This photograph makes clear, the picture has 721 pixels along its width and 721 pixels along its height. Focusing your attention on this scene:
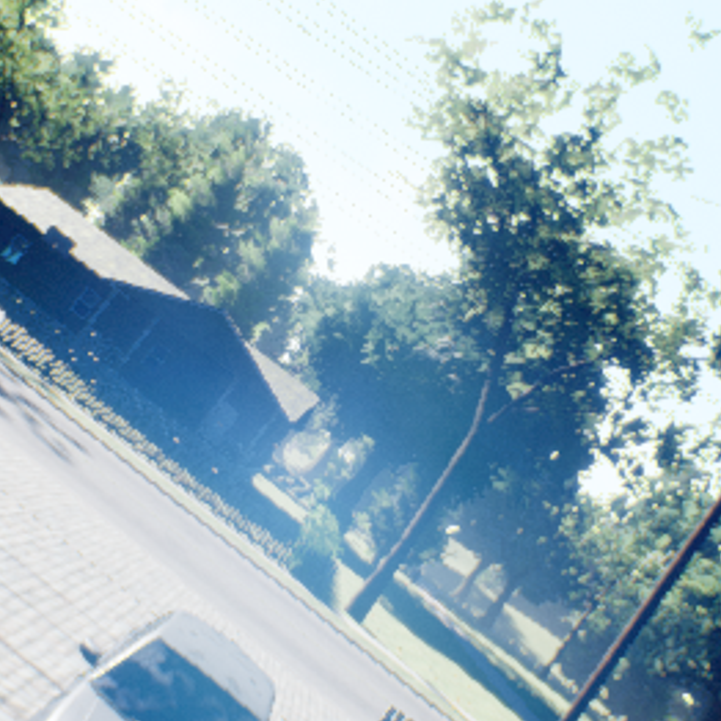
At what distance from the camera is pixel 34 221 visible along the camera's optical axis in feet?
155

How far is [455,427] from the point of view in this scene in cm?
5296

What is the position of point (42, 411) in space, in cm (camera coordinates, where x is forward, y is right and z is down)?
(2509, -933, 149)

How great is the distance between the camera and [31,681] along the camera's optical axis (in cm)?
935

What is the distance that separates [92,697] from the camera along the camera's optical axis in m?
7.20

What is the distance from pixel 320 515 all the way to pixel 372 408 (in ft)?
69.0

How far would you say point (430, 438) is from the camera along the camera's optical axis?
5470 cm

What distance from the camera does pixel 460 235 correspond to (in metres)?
36.0

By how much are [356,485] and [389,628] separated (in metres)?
25.6

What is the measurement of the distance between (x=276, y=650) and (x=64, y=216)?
3921 centimetres

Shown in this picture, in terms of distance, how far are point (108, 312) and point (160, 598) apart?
3423 centimetres

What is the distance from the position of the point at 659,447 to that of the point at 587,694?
20.0 m

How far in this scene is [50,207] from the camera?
5102 centimetres

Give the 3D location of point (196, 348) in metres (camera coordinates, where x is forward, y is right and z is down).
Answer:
(44.93, -8.61, -0.62)

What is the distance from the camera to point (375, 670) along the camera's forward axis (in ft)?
83.7

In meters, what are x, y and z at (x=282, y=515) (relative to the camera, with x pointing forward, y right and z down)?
(49.77, -4.64, 8.83)

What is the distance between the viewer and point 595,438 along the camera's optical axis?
33.5m

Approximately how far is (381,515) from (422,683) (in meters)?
37.9
